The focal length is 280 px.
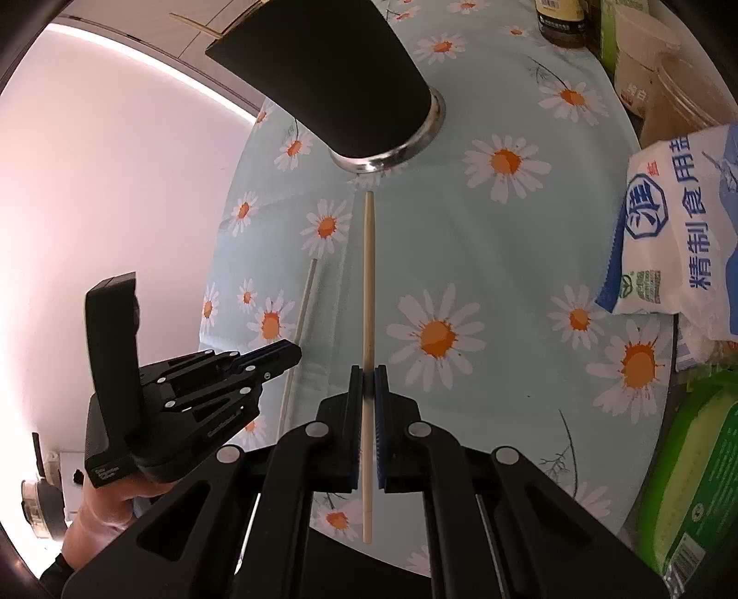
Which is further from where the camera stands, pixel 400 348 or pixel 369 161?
pixel 369 161

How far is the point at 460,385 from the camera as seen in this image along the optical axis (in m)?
0.163

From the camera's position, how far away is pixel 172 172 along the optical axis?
3.523 feet

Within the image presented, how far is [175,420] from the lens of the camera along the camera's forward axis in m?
0.119

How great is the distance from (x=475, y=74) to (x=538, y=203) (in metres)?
0.151

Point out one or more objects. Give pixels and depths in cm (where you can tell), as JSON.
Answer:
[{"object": "black cup", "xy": [351, 91], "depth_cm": 14.4}, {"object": "green packet", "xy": [697, 473]}]

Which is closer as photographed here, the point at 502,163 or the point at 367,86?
the point at 367,86

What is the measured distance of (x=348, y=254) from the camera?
220 mm

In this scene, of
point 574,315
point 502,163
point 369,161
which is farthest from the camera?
point 369,161

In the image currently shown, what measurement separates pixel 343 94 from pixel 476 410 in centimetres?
21.7

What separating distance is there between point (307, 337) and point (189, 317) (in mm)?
1406

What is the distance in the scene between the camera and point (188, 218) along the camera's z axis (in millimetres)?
1223

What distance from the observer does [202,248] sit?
133.1 centimetres

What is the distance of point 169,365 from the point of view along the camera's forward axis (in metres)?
0.184

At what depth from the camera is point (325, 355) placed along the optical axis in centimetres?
21.8

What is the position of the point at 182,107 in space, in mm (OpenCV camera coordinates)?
(-976, -1059, 982)

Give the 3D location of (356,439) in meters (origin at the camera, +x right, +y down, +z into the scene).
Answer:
(-0.003, 0.038, 0.075)

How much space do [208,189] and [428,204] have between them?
5.018 ft
